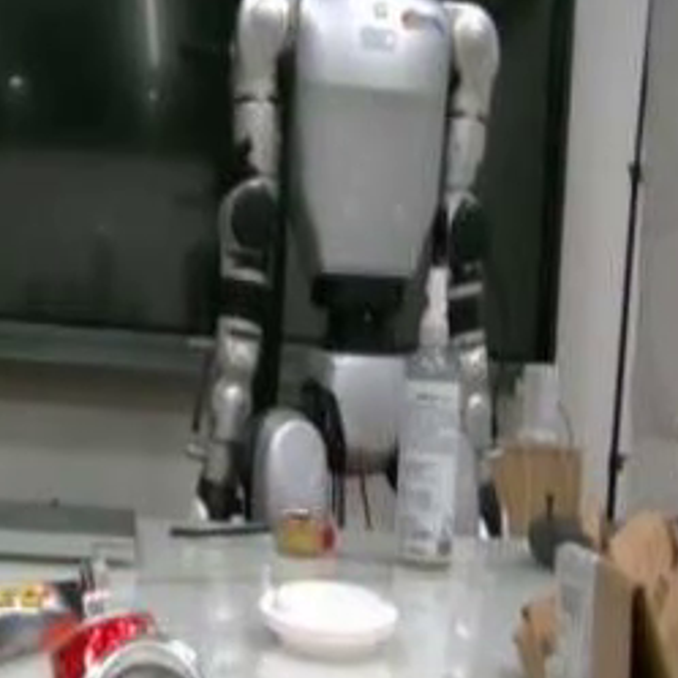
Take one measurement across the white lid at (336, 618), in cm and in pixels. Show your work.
Actual span ≈ 8.7 cm
Endpoints: (262, 618), (396, 618)
Span in pixels = 396 − 262 = 134 px
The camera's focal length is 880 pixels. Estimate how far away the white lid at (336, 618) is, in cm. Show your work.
Distance = focal length × actual span ÷ span in pixels = 880 × 8.7 ÷ 134 = 57.1 cm
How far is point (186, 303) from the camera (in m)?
2.450
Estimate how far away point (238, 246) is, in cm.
115.2
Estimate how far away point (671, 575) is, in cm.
47.9
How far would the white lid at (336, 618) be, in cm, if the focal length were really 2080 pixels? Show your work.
Distance = focal length × actual span ÷ span in pixels = 2080 × 8.7 ÷ 134 = 135.0 cm
